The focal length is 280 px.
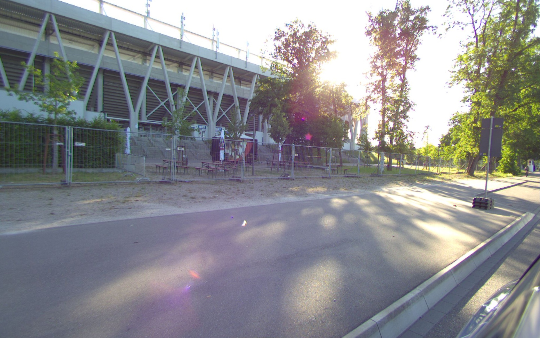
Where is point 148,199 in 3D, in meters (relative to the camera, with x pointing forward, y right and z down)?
(7.68, -3.23, 0.89)

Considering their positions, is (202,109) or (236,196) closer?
(236,196)

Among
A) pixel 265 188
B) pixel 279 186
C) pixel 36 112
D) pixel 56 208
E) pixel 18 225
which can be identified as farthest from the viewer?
pixel 36 112

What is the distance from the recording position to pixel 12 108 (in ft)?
45.2

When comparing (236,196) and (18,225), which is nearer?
(18,225)

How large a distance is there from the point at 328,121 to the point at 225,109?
4036 centimetres

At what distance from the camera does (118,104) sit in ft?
208

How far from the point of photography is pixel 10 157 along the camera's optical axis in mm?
12892

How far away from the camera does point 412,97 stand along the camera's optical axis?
3216 cm

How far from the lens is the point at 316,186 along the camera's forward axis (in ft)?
41.9

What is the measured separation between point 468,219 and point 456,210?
56.5 inches

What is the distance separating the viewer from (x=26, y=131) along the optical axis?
13101 millimetres

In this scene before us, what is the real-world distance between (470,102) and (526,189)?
18.2 metres

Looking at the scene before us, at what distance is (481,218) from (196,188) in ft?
29.0

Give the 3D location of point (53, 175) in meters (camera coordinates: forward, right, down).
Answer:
(11.63, -8.88, 0.38)

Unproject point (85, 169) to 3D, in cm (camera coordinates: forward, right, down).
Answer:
(1439, -931, 18)

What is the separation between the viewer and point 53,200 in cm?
690

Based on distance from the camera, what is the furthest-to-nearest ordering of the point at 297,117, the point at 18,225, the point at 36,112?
the point at 297,117, the point at 36,112, the point at 18,225

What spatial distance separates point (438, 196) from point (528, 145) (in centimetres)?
6108

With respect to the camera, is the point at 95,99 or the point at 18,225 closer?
the point at 18,225

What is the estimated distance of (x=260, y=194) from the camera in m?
9.66

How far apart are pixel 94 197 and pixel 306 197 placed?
640 cm

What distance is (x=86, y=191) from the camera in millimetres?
8555
